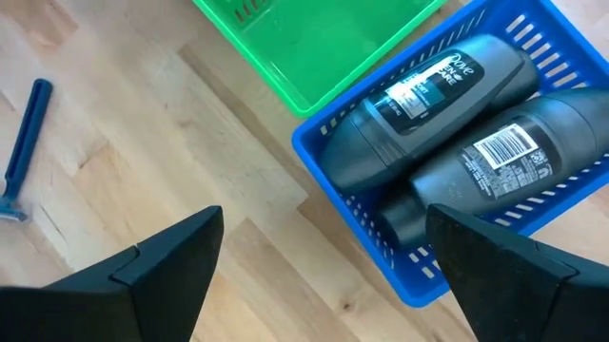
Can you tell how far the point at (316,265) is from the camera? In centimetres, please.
21.9 centimetres
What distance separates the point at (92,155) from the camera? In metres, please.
0.244 metres
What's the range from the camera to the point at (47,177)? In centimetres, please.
24.8 centimetres
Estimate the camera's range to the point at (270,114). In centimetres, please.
23.0 centimetres
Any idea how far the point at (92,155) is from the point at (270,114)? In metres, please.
0.147 metres
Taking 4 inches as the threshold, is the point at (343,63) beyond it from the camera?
Yes
